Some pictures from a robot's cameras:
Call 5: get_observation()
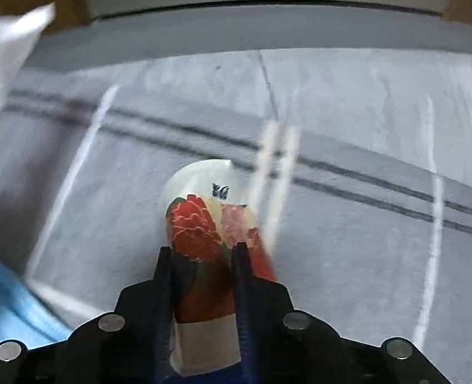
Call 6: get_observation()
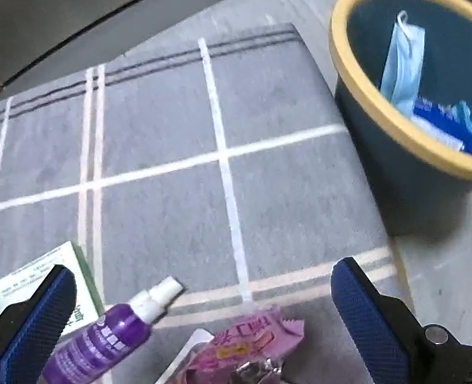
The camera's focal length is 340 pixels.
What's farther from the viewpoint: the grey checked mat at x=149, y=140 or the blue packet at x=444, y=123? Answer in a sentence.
My answer is the blue packet.
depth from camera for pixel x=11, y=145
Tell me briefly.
Around 12.4 in.
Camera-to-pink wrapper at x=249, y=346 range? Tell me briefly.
Estimated at 7.2 in.
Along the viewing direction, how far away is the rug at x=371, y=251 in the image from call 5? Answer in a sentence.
That's 7.9 in.
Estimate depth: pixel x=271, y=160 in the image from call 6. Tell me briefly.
10.9 in or so.
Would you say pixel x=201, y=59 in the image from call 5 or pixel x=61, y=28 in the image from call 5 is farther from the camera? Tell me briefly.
Farther: pixel x=201, y=59 in the image from call 5
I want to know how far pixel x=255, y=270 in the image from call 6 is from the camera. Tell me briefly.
About 9.6 in.
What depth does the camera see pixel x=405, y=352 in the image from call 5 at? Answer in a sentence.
It's about 2.6 in away.
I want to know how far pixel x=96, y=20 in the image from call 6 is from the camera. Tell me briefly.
22.4 in from the camera.
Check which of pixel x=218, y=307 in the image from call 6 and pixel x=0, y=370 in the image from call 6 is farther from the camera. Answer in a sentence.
That's pixel x=218, y=307 in the image from call 6.
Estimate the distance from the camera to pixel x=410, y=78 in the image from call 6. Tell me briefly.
Maybe 13.6 in.
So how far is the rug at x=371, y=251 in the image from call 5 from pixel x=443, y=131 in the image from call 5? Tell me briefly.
About 17.7 in, straight-line.
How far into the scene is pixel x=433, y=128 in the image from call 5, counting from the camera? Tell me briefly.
About 20.5 in from the camera.
